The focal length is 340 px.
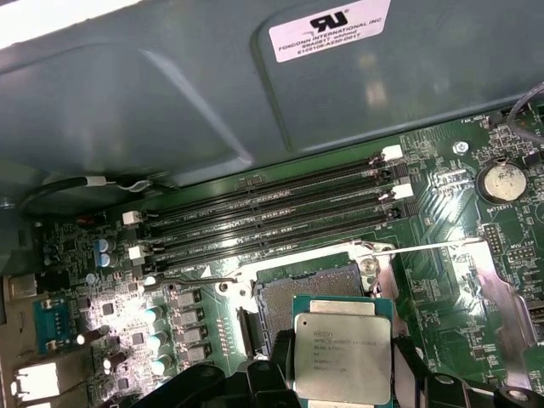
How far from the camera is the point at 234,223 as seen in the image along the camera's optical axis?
7.76 inches

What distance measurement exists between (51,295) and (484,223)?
0.839 feet

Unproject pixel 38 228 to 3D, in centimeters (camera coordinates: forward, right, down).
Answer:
(21.6, -15.0, 1.2)

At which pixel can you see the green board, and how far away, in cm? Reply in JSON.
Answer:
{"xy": [442, 281], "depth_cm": 17.7}

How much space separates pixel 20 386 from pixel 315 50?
0.22 meters

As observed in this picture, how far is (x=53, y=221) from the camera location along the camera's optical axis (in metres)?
0.21

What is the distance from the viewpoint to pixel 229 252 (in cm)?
19.6

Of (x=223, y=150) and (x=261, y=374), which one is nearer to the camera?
(x=261, y=374)

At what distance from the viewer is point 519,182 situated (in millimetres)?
171

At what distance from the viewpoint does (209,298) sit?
0.20 metres

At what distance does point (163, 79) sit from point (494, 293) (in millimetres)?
184

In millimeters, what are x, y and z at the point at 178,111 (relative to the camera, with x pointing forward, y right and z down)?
(114, -31, -33)

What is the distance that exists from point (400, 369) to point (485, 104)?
0.466 feet

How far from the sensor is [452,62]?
11.9 cm

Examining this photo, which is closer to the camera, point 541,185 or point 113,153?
point 113,153

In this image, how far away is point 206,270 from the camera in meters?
0.20

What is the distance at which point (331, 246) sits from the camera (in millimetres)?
187

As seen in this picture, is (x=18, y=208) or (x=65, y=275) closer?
(x=18, y=208)
